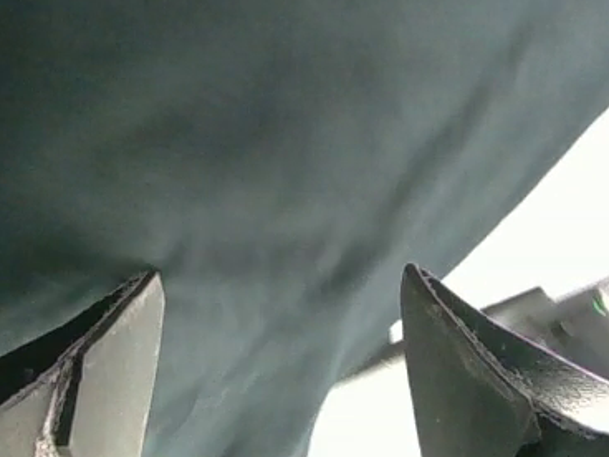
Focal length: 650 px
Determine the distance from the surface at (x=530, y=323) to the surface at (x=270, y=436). 26.4 centimetres
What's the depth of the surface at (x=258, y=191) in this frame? 15.7 centimetres
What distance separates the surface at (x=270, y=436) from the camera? 30.0 centimetres
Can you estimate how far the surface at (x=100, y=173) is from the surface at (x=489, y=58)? 10.8 centimetres
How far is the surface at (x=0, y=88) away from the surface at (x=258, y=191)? 7.1 centimetres
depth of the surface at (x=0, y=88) 9.7 centimetres
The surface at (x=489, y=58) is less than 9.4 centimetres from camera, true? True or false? False
